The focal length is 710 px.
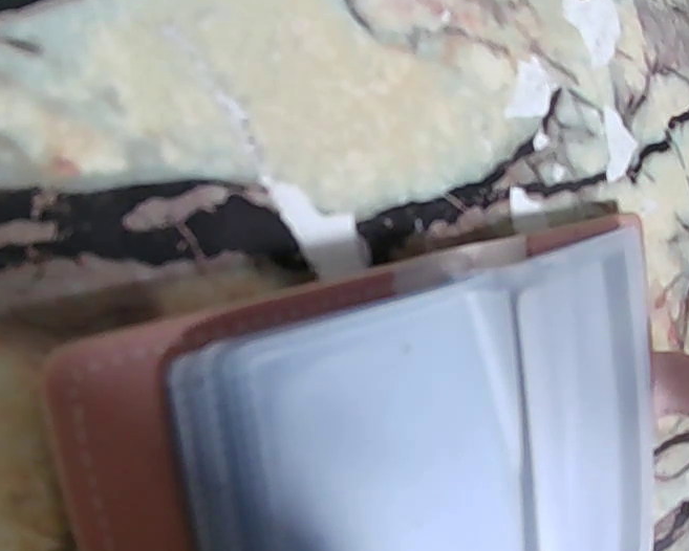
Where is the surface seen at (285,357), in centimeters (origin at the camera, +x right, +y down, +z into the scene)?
(-0.8, 1.1, 9.6)

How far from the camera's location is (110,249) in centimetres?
9.2

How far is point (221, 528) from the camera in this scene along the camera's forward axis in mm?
91

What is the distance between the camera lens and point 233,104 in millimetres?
107

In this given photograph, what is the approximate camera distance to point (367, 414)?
0.348 ft

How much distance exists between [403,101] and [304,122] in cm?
2.6

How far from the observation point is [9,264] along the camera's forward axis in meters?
0.082

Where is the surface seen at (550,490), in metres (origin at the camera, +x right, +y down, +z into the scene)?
(0.045, 0.047, 0.145)

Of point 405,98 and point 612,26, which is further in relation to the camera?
point 612,26

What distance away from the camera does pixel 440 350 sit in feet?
0.388

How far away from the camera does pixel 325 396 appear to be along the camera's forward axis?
3.96 inches

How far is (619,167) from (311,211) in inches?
4.76

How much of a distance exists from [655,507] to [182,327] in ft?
0.641

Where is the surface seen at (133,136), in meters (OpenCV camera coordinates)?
(-0.030, -0.020, 0.095)

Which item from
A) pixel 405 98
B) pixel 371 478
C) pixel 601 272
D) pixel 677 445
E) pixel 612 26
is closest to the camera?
pixel 371 478

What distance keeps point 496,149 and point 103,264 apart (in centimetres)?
9.4

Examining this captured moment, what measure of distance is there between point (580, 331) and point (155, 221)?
3.99 inches

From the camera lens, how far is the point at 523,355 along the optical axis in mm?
137

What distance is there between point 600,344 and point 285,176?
92 millimetres

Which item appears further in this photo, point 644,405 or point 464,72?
point 644,405

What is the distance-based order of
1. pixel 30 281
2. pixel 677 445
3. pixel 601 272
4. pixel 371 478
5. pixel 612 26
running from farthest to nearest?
pixel 677 445 > pixel 612 26 > pixel 601 272 > pixel 371 478 > pixel 30 281

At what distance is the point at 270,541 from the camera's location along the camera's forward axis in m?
0.094

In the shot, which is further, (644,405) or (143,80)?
(644,405)
